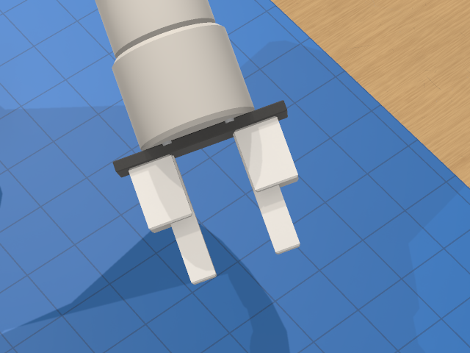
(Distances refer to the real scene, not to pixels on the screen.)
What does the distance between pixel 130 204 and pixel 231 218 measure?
62 mm

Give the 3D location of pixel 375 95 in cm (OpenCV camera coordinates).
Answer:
(17.5, -10.1, 214.6)

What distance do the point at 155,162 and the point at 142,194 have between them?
0.058ft

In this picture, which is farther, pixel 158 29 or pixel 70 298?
pixel 70 298

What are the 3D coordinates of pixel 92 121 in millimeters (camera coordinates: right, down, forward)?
(-89, -34, 1080)

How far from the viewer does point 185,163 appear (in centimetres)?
106.4

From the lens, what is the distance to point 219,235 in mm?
1035

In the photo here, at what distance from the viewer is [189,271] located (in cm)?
88.1

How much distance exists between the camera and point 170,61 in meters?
0.868

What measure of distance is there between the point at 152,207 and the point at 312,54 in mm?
270

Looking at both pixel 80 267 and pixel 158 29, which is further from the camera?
pixel 80 267

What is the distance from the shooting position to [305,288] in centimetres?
101.6

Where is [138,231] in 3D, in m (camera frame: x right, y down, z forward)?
(-0.058, 0.033, 1.035)

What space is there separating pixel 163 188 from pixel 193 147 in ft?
0.091

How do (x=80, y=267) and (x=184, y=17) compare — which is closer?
(x=184, y=17)

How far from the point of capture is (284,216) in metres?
0.882

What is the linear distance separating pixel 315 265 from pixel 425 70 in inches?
46.28

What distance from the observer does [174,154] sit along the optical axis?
893 millimetres

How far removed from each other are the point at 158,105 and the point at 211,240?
18.2 cm

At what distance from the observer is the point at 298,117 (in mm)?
1088

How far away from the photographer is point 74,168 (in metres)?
1.059
